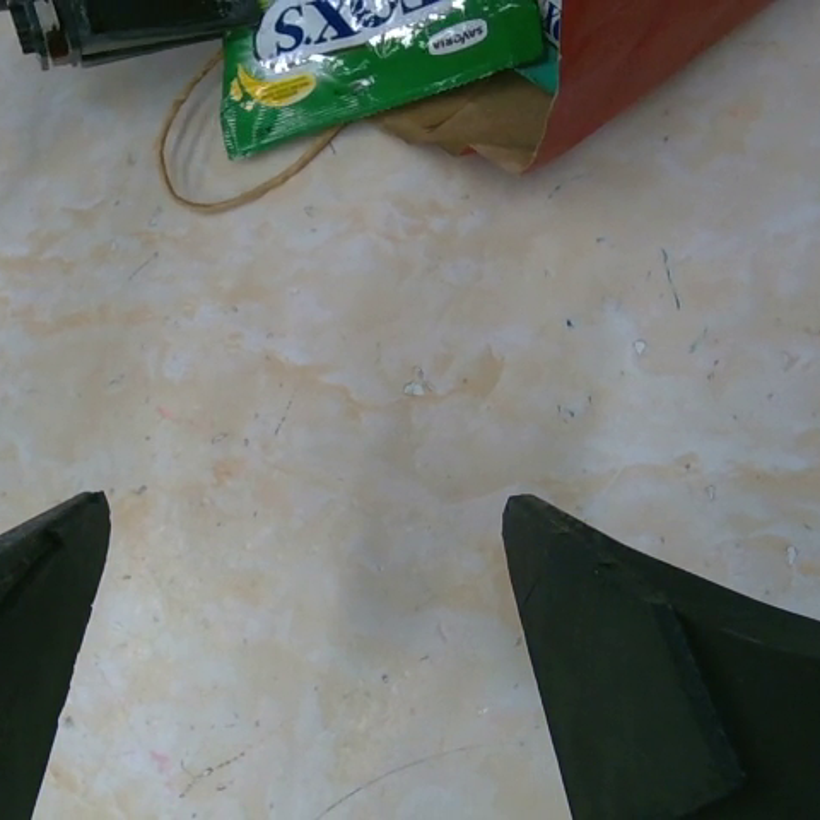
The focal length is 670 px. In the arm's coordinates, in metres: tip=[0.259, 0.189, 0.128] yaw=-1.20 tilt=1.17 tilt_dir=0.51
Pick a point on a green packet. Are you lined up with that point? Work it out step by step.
Green packet: at (325, 64)
Where the gripper would land if lowered straight down: (402, 546)
Offset right in the picture ≈ -0.020 m
Offset up in the picture ≈ 0.197 m
Picture right, in the arm's axes = (cos(yaw), sin(yaw)) = (cos(-1.20), sin(-1.20)) = (0.362, -0.932)
Picture up, in the arm's axes = (-sin(yaw), cos(yaw)) = (0.932, 0.362)
Move = offset right × picture right + offset up × picture up = -0.020 × (0.362, -0.932) + 0.197 × (0.932, 0.362) = (0.176, 0.090) m
New position = tip + move = (0.259, 0.189) + (0.176, 0.090) = (0.435, 0.279) m
Length of the move = √(0.176² + 0.090²) = 0.198 m
Lined up (within 0.02 m)? 0.198 ≥ 0.02, so no
